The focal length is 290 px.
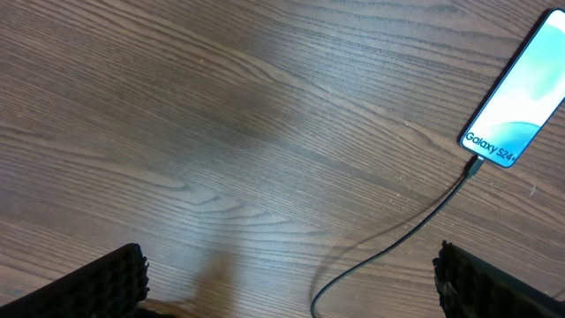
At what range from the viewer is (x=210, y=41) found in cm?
28.8

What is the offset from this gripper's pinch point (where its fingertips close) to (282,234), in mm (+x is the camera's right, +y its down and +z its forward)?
(1, 62, 271)

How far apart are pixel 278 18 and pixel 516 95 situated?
0.880ft

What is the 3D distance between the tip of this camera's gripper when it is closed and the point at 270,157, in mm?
239

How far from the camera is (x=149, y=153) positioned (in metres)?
0.326

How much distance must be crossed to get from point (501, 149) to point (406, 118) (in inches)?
4.68

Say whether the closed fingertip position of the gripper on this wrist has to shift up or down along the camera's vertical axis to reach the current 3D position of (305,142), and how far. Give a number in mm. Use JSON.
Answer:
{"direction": "up", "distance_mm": 53}

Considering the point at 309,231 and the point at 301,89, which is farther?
the point at 309,231

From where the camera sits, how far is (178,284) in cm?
39.1

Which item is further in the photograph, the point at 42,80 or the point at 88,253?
the point at 88,253

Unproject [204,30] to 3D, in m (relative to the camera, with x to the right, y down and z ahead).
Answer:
(-0.078, -0.128, 0.284)

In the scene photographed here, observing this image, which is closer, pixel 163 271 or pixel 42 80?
pixel 42 80

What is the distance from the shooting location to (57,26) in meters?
0.280

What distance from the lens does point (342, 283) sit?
39.5 centimetres

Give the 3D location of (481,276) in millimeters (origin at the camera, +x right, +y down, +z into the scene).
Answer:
(52, 31, 74)

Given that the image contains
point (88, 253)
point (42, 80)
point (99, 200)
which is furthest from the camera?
point (88, 253)

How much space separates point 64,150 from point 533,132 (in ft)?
1.747

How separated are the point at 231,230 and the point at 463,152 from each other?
11.63 inches

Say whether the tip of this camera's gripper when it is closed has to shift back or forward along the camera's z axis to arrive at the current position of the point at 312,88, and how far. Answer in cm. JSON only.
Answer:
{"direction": "forward", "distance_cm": 21.1}

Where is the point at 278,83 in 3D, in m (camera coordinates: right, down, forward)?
(-0.005, -0.080, 0.303)

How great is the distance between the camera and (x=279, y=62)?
296 millimetres

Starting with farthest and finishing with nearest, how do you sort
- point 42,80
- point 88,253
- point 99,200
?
point 88,253 → point 99,200 → point 42,80

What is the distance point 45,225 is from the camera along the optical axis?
1.164 feet

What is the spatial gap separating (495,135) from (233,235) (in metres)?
0.331

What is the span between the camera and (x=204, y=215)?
1.164 ft

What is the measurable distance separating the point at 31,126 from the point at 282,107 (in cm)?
27.7

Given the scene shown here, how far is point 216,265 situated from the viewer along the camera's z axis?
0.381 metres
